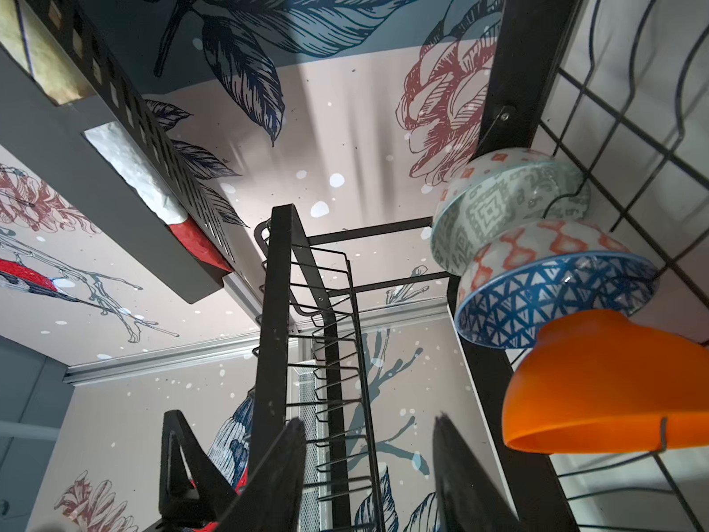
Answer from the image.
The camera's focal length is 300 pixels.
Give the pixel coordinates of the dark blue bowl. -> (557, 295)
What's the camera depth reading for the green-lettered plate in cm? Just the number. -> Not in this picture
Estimate how far from the lens point (581, 134) is. Measure in cm. Just the number. -> 19.2
Can you tell if point (60, 271) is closer to the camera than the grey-green bowl? Yes or no? -> No
